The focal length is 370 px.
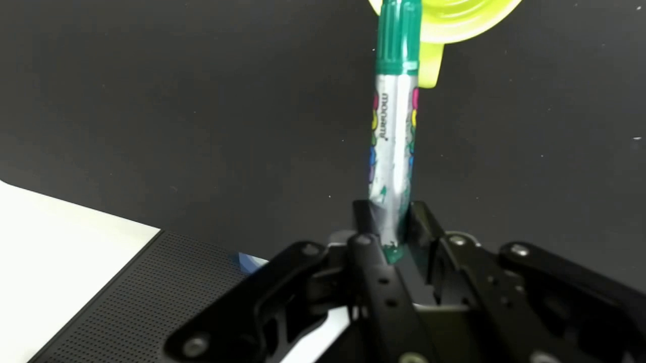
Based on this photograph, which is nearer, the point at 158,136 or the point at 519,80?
the point at 519,80

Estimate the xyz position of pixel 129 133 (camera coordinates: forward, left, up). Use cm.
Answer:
(43.3, 22.8, 5.9)

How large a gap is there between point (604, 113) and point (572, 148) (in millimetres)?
34

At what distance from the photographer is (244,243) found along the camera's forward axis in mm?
478

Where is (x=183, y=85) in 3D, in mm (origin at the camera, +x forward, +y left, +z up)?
(376, 143, 99)

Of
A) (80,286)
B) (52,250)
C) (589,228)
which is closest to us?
(589,228)

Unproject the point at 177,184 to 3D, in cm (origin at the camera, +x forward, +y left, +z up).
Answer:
(45.5, 18.1, -0.1)

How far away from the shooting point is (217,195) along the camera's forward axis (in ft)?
1.464

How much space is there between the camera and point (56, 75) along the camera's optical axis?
1.376ft

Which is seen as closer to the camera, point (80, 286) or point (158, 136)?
point (158, 136)

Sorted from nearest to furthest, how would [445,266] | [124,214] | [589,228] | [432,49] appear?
[445,266] → [432,49] → [589,228] → [124,214]

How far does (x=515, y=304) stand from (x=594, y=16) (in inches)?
9.90

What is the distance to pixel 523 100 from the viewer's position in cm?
28.9

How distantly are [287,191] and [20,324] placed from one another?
78.6cm

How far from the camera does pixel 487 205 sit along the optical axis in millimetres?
348

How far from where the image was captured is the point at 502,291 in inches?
3.70

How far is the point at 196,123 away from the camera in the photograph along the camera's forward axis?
1.304ft

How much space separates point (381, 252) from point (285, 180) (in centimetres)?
29.0

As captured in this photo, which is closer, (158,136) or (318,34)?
(318,34)

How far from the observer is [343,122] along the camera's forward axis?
0.346m

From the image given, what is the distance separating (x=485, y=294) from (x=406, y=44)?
0.097 meters

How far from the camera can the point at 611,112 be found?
0.276 m

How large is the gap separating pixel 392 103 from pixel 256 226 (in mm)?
336
